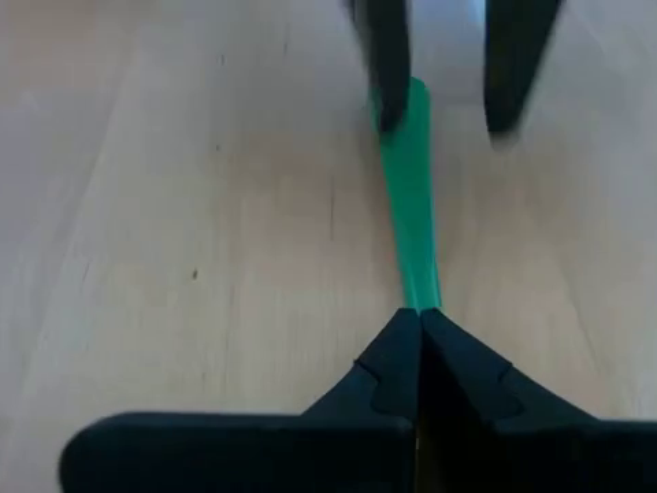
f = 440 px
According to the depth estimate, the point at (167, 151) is 0.133m from the camera.
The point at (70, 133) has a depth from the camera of 0.136m.
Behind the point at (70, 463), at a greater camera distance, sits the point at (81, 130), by 0.098m.
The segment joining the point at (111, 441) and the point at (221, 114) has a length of 0.118m.
